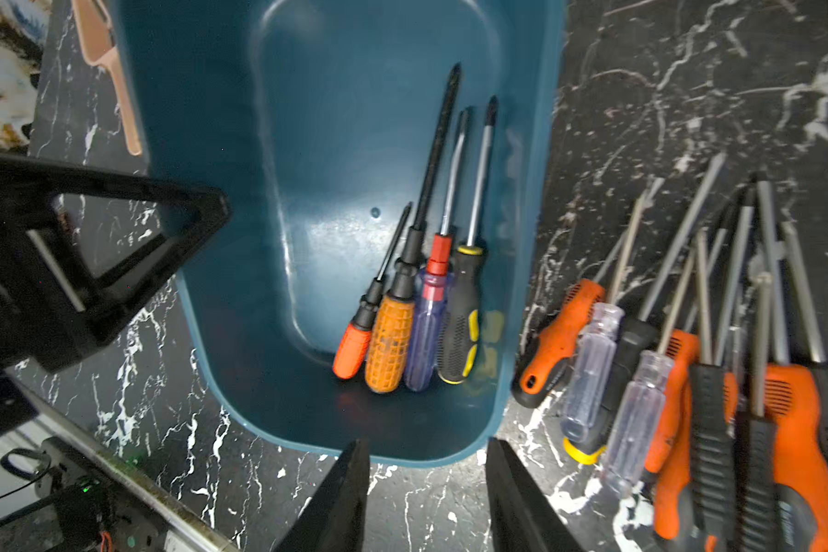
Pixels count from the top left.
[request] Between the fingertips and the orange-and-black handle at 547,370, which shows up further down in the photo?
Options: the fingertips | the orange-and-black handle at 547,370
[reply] the fingertips
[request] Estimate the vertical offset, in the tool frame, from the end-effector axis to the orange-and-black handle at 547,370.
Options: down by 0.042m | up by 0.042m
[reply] down by 0.042m
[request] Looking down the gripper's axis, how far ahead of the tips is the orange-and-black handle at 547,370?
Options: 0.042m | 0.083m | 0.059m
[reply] 0.083m
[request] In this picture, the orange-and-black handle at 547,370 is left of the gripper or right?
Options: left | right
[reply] right
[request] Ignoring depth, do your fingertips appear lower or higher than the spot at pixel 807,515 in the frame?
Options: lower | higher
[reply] higher
